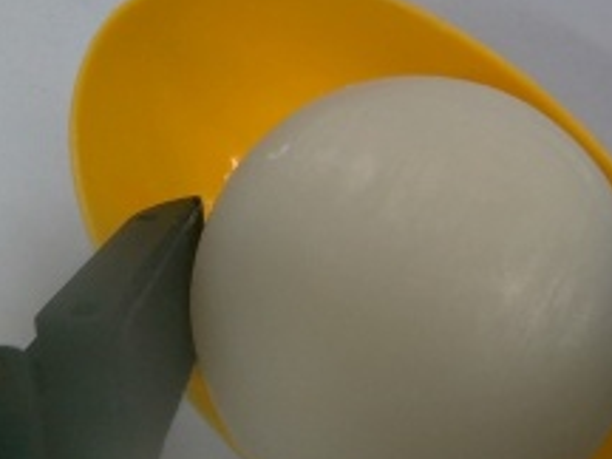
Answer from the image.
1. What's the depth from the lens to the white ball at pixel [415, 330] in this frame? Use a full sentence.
The z-distance from the camera to the white ball at pixel [415, 330] is 6.8 cm.
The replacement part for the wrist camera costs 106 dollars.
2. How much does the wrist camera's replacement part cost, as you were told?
The replacement part costs 106 dollars.
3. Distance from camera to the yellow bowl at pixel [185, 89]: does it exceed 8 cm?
Yes.
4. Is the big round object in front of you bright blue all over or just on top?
Neither, it's whitish, not blue.
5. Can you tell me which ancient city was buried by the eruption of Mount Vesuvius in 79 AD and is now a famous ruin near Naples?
Pompeii was buried by the eruption of Mount Vesuvius in 79 AD.
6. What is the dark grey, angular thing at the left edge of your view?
A finger of my gripper.
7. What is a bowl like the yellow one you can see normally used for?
It is normally used for holding food or other small items.
